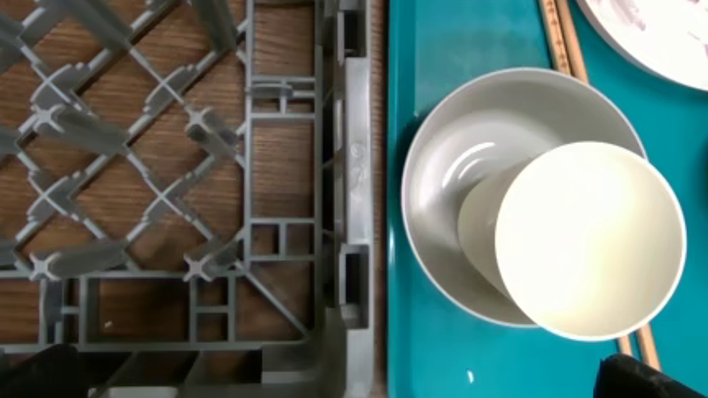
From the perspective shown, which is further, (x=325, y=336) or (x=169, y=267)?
(x=169, y=267)

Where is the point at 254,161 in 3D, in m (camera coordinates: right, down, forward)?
(-0.051, -0.020, 0.275)

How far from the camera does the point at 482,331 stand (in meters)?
0.293

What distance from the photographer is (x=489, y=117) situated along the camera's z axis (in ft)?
0.925

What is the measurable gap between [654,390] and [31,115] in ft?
0.956

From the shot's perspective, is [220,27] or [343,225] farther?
[220,27]

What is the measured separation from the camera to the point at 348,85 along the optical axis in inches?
7.31

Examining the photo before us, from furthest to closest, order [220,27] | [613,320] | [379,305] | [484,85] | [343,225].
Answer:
[379,305], [484,85], [220,27], [613,320], [343,225]

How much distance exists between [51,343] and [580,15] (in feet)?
1.079

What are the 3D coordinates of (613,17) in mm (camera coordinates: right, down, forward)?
(142, -99, 289)

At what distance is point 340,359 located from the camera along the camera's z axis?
19.5 cm

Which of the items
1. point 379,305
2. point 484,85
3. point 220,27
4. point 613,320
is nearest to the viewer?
point 613,320

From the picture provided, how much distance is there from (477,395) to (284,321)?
0.373 feet

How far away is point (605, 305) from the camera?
21.1 centimetres

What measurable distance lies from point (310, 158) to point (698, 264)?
0.751 ft

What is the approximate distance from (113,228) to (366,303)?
15.2cm

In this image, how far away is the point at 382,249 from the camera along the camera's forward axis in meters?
0.285

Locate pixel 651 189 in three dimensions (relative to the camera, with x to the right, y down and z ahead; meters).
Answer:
(0.115, -0.004, 0.207)

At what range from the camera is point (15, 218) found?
0.866 feet

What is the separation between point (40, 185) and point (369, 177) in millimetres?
167

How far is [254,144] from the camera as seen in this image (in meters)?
0.275

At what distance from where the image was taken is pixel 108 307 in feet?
0.868

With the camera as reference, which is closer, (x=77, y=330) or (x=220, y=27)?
(x=220, y=27)
